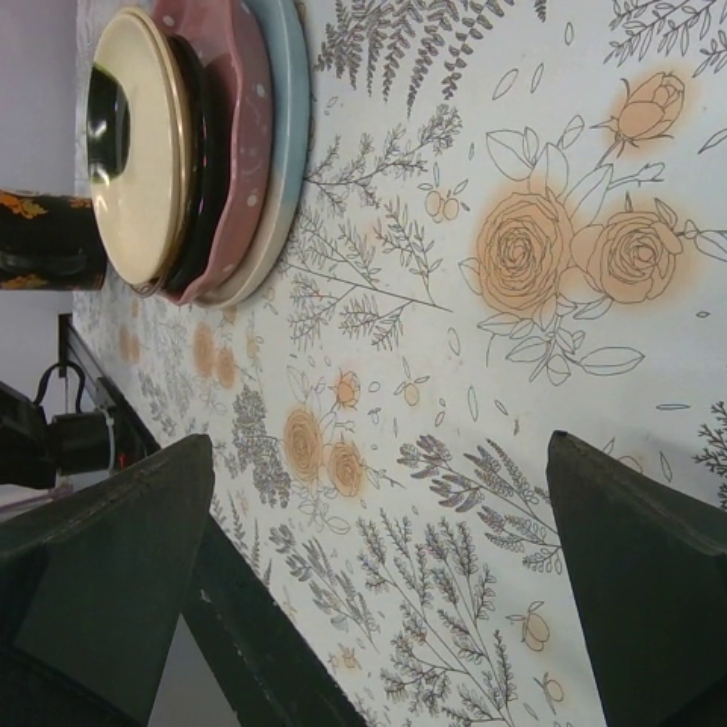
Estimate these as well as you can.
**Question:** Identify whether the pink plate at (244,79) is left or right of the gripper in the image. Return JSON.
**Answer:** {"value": "left"}

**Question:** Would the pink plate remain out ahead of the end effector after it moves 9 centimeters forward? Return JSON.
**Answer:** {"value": true}

